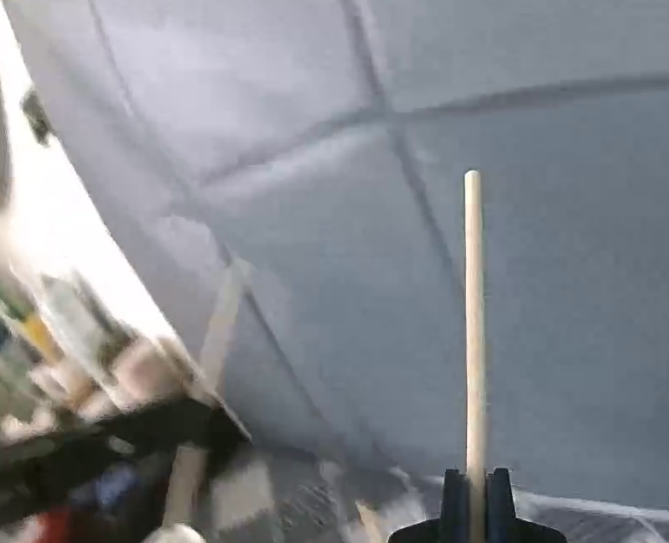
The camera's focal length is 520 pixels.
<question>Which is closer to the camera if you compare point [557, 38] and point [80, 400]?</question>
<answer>Point [557, 38]</answer>
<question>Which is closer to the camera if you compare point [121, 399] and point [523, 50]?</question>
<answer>Point [523, 50]</answer>
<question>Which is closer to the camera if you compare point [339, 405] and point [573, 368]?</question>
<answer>Point [573, 368]</answer>
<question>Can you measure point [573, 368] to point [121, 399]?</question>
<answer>Approximately 545mm</answer>
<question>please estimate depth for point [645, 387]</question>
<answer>Approximately 240mm</answer>
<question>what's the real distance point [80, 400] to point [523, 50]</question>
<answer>Approximately 738mm</answer>
